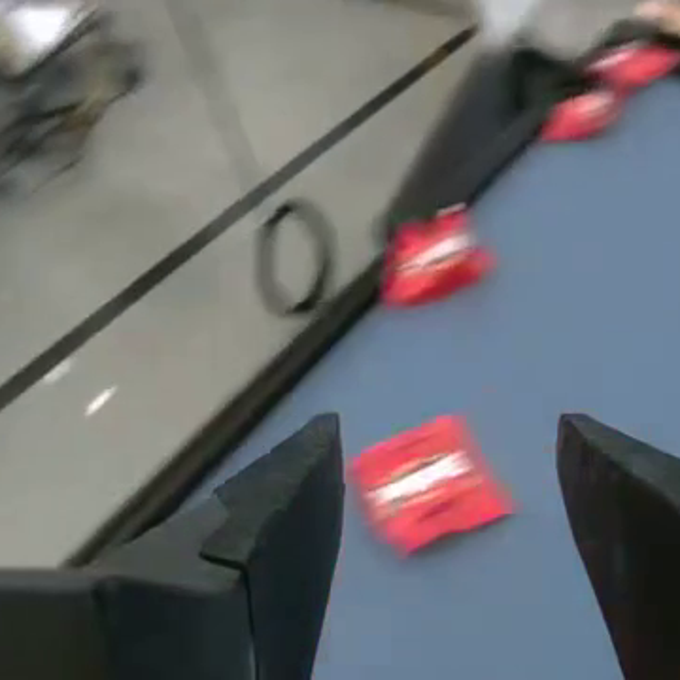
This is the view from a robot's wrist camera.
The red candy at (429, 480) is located 0.260 metres from the end effector's fingertips.
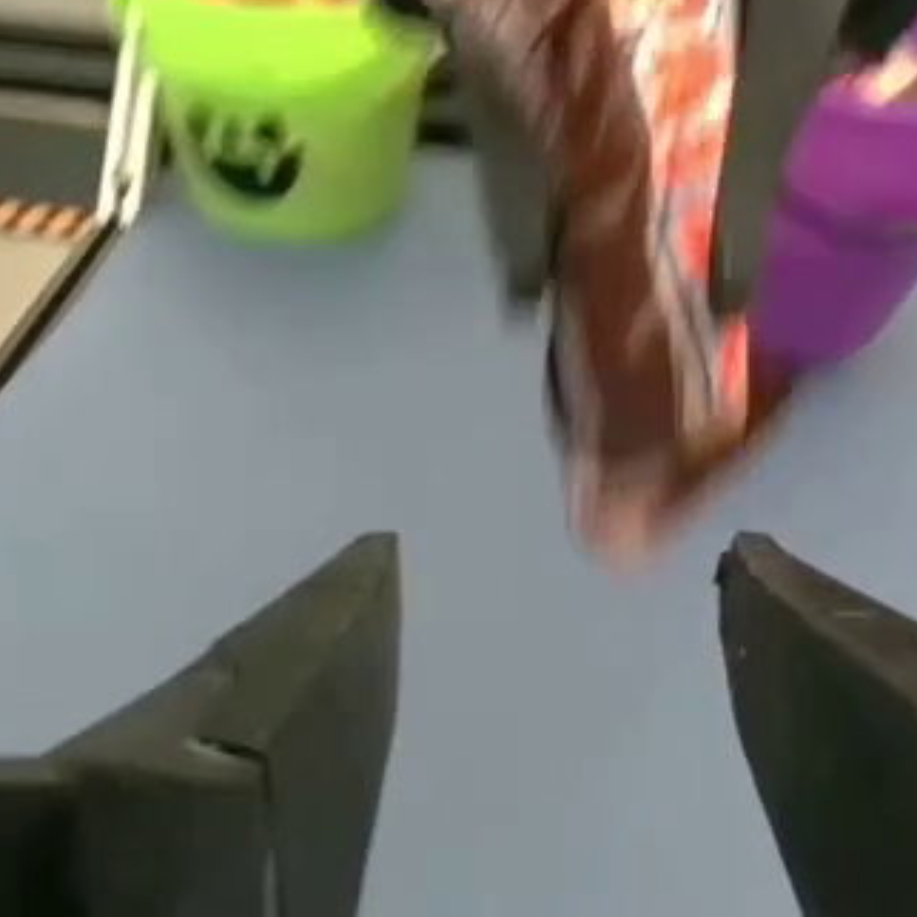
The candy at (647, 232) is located 0.041 metres from the end effector's fingertips.
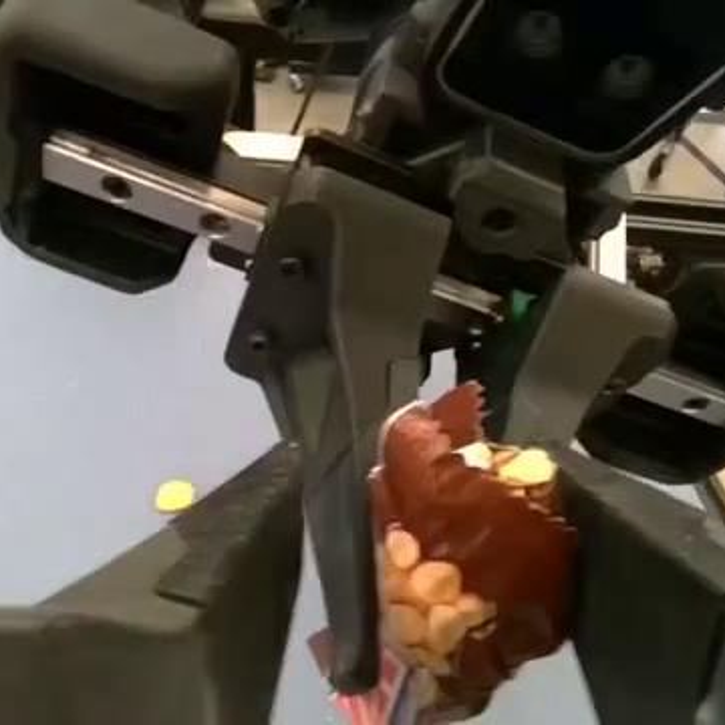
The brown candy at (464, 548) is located 0.023 metres from the end effector's fingertips.
